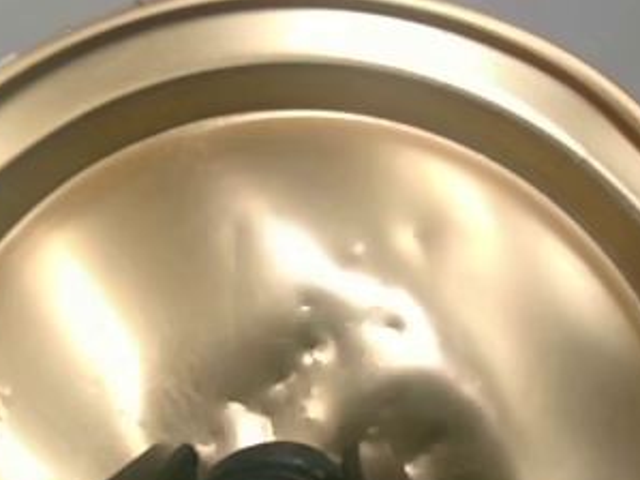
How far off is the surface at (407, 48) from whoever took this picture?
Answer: About 13.7 centimetres.
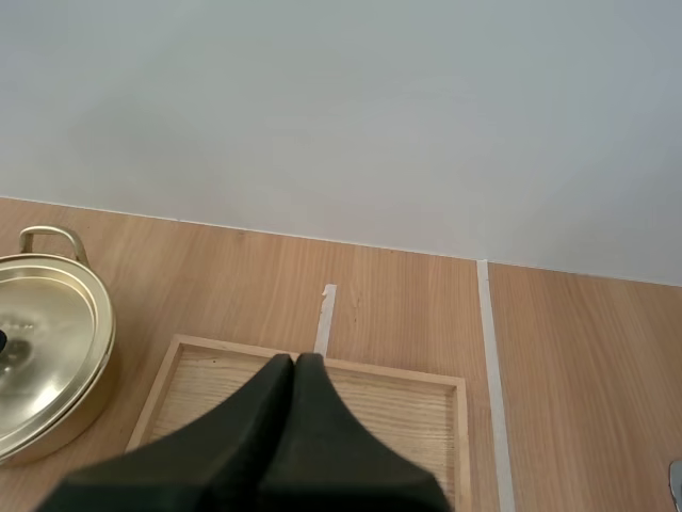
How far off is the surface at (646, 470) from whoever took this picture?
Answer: About 34.2 centimetres.
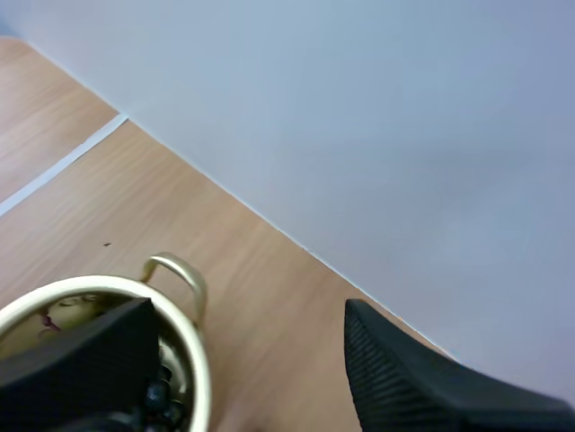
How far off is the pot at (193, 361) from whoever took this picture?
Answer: About 22.5 centimetres.
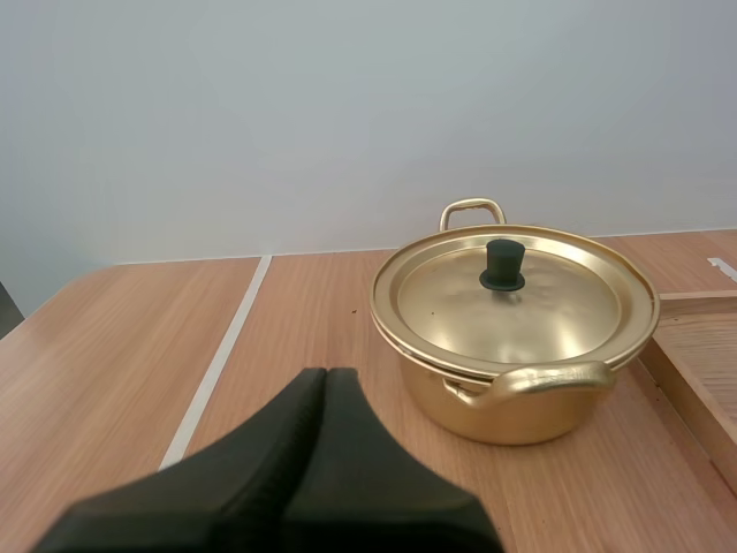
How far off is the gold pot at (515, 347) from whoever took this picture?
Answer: About 23.3 centimetres.
